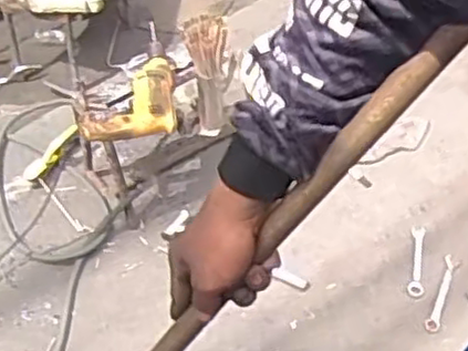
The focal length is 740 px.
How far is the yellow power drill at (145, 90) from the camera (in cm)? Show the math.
Edges: (151, 21), (151, 135)
Actual span across the view ≈ 24.0 cm
Span in the image = 135 - 21 = 114 px
Depth = focal length · actual span / span in the image = 740 · 24.0 / 114 = 155.8 cm
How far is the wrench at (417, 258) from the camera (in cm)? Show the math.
Edges: (416, 227), (415, 299)
Actual span across the view ≈ 15.1 cm
Span in the image = √((416 - 415)² + (299 - 227)²) = 72 px
Depth = focal length · actual span / span in the image = 740 · 15.1 / 72 = 155.2 cm
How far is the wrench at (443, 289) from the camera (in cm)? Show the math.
Edges: (452, 259), (430, 333)
Actual span across the view ≈ 15.6 cm
Span in the image = √((452 - 430)² + (333 - 259)²) = 77 px
Depth = focal length · actual span / span in the image = 740 · 15.6 / 77 = 149.9 cm
